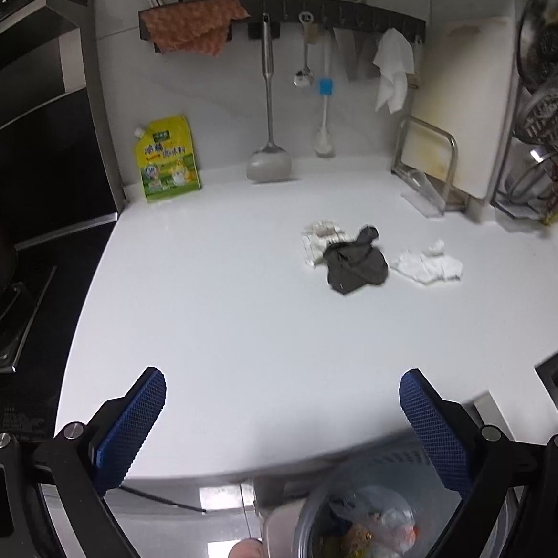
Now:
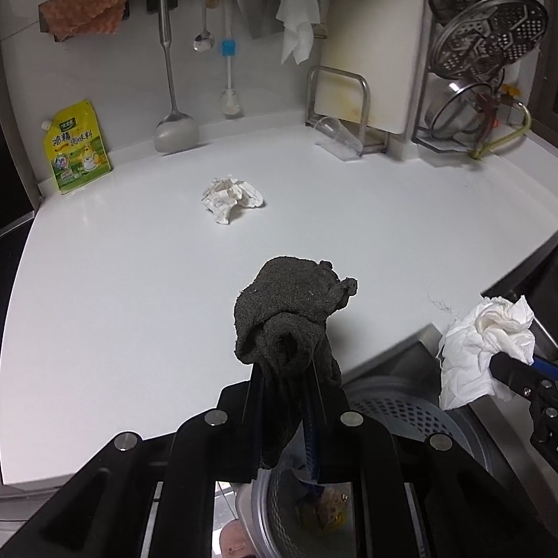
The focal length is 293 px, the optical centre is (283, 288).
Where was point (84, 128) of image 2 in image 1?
[178, 142]
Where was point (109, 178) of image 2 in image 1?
[198, 196]
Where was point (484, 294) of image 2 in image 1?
[538, 367]
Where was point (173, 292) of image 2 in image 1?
[262, 327]
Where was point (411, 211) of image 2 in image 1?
[485, 278]
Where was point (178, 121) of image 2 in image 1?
[273, 154]
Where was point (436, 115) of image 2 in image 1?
[516, 182]
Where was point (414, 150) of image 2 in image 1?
[491, 213]
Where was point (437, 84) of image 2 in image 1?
[519, 149]
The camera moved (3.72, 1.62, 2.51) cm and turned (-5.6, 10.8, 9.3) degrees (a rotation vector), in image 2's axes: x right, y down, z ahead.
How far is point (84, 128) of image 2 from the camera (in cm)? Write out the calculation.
In image 1: (178, 142)
Lens distortion: too large to triangulate
Depth ≈ 43.1 cm
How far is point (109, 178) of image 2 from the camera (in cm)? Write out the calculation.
In image 1: (198, 196)
Lens distortion: too large to triangulate
Depth ≈ 49.7 cm
